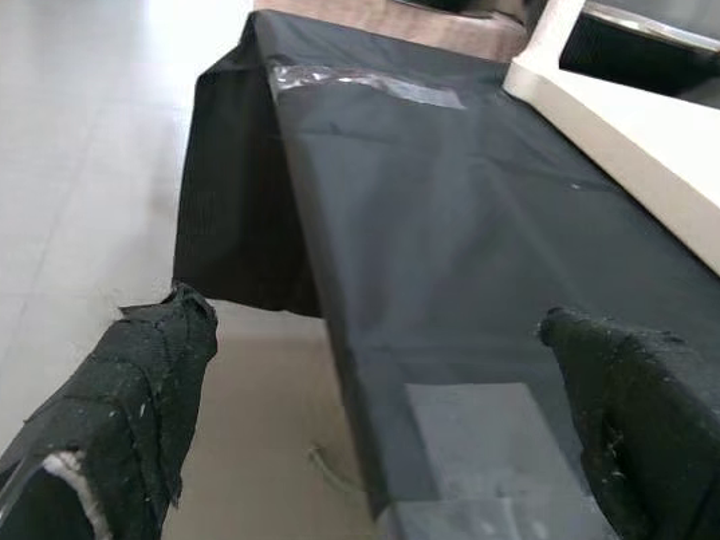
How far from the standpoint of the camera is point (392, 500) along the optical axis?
0.172 metres

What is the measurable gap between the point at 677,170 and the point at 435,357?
31.5 cm

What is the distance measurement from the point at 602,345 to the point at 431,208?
9.93 inches

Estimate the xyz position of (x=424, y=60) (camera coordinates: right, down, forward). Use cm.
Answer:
(7.5, -24.3, 62.3)

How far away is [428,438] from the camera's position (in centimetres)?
19.4

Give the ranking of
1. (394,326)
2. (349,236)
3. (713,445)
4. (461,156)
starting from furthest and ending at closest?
(461,156) → (349,236) → (394,326) → (713,445)

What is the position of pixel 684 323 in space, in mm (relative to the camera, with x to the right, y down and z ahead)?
(181, 30, 305)

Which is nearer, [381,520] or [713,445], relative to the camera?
[713,445]

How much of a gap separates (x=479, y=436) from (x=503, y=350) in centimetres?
5.3

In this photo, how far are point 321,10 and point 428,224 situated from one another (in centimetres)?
79.3

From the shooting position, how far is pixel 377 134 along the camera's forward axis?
15.85 inches

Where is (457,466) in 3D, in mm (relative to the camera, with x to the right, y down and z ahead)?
(34, 68, 187)

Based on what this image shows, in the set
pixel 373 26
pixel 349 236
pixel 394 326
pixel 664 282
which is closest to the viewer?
pixel 394 326

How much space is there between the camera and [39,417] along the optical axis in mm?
64

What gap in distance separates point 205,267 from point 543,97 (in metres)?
0.603

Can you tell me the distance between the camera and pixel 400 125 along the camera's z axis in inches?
16.86

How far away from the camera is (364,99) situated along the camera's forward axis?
17.87 inches

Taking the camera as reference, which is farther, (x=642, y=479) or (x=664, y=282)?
(x=664, y=282)

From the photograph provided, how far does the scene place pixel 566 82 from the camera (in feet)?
1.928

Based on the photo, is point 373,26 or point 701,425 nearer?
point 701,425

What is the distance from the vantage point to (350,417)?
205mm

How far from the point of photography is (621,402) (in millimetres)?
80
